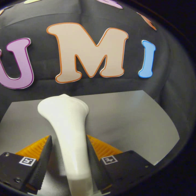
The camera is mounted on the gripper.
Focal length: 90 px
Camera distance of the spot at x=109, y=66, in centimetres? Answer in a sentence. The z-distance from the camera to the spot at x=109, y=66 is 35.9 centimetres.
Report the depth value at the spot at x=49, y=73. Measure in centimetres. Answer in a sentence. The spot at x=49, y=73 appears at a camera distance of 29.4 centimetres.
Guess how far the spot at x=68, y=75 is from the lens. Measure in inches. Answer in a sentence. The estimated depth of the spot at x=68, y=75 from the camera is 12.9 inches.
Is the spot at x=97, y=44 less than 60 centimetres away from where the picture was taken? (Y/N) Y
